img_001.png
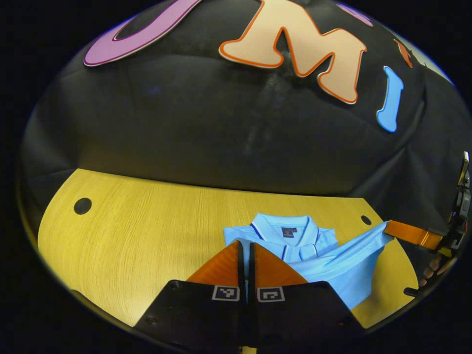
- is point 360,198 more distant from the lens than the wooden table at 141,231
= Yes
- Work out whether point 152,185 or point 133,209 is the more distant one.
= point 152,185
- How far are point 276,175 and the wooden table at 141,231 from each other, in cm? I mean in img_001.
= 32.6
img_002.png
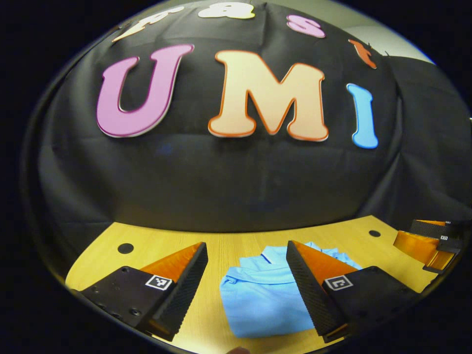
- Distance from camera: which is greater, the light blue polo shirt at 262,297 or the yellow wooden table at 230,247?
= yellow wooden table
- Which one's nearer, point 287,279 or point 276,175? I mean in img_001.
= point 287,279
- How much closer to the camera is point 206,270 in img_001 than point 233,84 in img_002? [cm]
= 24.0
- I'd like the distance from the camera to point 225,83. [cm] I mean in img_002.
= 32.2
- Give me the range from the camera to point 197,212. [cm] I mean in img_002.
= 41.9
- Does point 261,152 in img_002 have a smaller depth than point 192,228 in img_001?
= No
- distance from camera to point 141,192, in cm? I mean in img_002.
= 38.1
